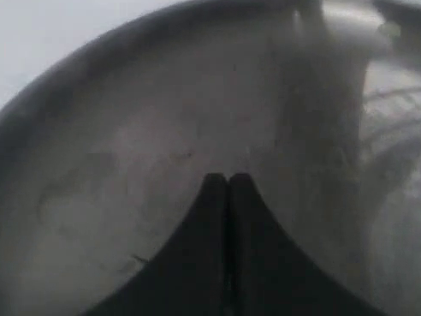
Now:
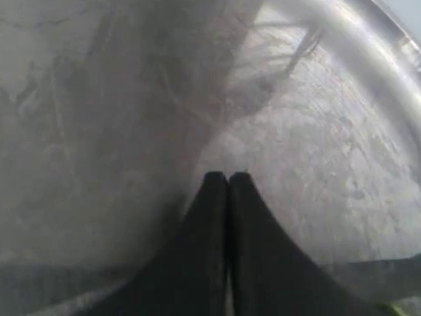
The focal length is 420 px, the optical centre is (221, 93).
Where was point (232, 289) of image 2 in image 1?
on the gripper
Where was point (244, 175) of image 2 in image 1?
on the gripper
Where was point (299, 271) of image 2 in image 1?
on the gripper
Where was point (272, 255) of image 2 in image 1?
on the gripper
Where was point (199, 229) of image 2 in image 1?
on the gripper
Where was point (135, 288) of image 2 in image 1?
on the gripper
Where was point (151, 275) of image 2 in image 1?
on the gripper
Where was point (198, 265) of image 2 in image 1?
on the gripper
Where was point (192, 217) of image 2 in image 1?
on the gripper
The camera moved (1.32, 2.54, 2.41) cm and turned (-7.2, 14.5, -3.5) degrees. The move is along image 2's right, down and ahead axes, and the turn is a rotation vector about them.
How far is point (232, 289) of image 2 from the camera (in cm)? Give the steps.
Same point in image 1: it moves with the camera, so can't triangulate
Depth by eye ≈ 10.1 cm
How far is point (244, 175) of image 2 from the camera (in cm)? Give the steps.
Same point in image 1: it moves with the camera, so can't triangulate
Depth by eye ≈ 11.4 cm
